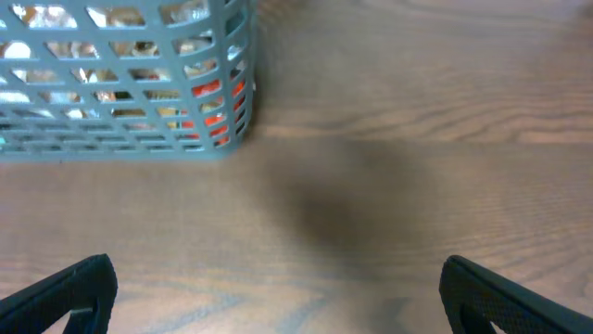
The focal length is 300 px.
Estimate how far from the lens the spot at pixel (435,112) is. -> Roughly 0.396 metres.
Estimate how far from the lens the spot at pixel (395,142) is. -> Roughly 0.374 metres.
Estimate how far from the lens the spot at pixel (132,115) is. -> Roughly 0.243 metres.
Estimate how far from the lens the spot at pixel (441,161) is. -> Roughly 0.363 metres.
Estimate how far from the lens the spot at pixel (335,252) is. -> Roughly 0.311 metres.
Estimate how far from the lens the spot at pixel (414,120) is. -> Roughly 0.390 metres.
